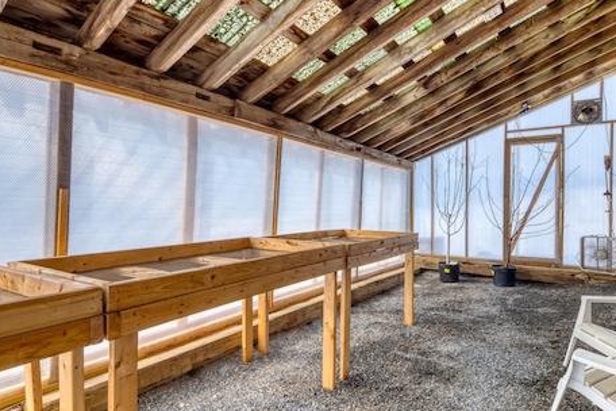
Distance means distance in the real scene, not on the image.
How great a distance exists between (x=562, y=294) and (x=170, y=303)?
5.51 meters

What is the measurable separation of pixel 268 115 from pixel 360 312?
2.46 metres

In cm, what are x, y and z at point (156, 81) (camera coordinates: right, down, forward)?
(-103, -85, 268)

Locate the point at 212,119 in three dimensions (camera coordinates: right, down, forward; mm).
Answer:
(-771, -703, 3164)

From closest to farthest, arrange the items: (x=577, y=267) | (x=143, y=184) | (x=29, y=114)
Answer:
(x=29, y=114) < (x=143, y=184) < (x=577, y=267)

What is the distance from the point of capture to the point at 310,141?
434 centimetres

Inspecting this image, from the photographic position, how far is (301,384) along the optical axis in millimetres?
2555

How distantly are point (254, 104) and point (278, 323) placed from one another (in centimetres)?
207

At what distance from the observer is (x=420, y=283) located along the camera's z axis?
6015 millimetres

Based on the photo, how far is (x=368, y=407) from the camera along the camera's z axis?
7.34ft

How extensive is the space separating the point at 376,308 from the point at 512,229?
3.49 meters

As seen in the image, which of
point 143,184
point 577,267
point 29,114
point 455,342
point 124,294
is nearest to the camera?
point 124,294

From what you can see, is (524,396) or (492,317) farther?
(492,317)

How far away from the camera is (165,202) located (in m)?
2.83

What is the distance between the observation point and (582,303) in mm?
2592

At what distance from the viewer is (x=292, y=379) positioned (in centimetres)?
264

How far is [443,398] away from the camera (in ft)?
7.55

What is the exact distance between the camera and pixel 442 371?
271cm

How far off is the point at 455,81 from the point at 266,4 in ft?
9.09

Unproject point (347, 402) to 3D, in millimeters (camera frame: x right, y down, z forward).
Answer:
(256, 1234, 2312)

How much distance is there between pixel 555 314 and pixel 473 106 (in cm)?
291

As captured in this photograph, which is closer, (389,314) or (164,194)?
(164,194)
